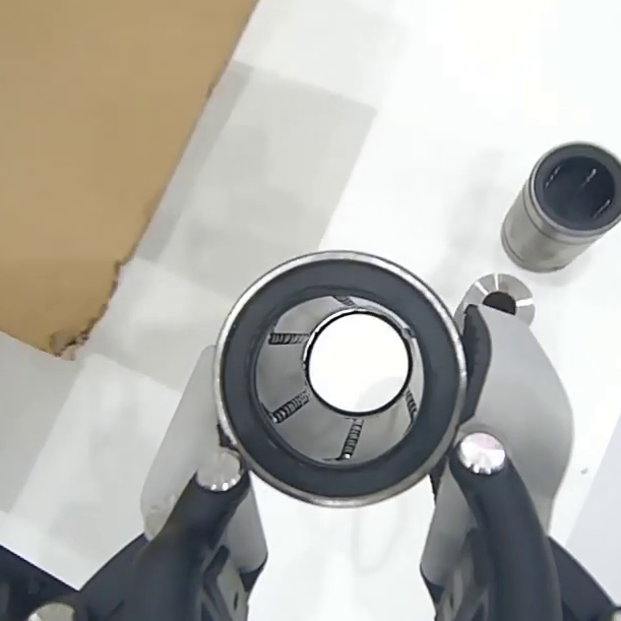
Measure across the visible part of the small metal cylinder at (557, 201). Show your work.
Real size ≈ 4.8 cm
Endpoints: (531, 171), (592, 242)
Size in pixels = sqrt((592 - 531)^2 + (242 - 171)^2) = 94 px
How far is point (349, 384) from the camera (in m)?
0.10
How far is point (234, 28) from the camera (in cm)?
17.4
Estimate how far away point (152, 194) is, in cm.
17.3
